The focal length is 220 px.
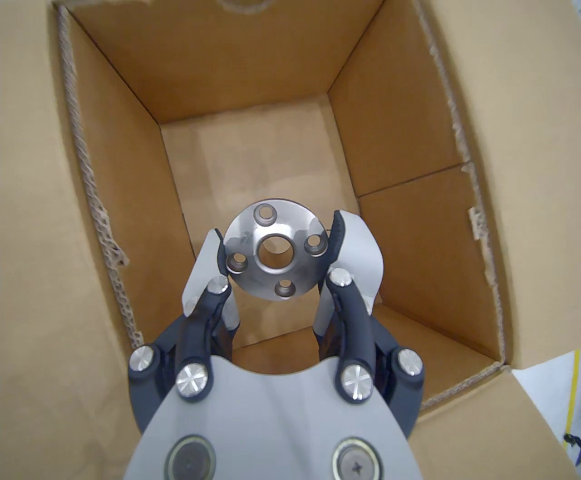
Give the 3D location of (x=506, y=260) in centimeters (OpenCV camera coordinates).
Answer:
(14.8, 1.9, 13.4)

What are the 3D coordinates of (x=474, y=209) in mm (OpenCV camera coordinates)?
(132, -16, 143)

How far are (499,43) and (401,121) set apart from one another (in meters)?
0.078

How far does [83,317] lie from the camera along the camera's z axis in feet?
0.319

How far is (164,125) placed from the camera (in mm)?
247

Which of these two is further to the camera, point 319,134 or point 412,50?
point 319,134

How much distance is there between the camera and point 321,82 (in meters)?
0.248

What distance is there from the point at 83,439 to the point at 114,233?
10.3cm

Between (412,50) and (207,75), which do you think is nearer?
(412,50)

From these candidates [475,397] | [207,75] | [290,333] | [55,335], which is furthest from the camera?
[290,333]

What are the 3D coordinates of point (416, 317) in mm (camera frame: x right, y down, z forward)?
(145, 94, 232)

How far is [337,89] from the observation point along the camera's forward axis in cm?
25.3

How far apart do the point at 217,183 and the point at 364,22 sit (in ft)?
0.689

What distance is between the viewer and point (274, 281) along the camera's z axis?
4.47 inches

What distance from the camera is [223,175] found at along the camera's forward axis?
25.9cm

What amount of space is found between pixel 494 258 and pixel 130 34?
0.293m

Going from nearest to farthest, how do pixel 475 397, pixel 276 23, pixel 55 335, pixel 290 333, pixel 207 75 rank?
pixel 55 335, pixel 475 397, pixel 276 23, pixel 207 75, pixel 290 333

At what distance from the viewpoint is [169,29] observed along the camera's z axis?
14.0 centimetres

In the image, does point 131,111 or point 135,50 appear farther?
point 131,111

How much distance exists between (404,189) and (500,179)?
0.079m

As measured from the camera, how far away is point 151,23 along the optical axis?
13.2cm

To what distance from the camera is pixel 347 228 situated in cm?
10.2

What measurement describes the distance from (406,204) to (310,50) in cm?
17.1
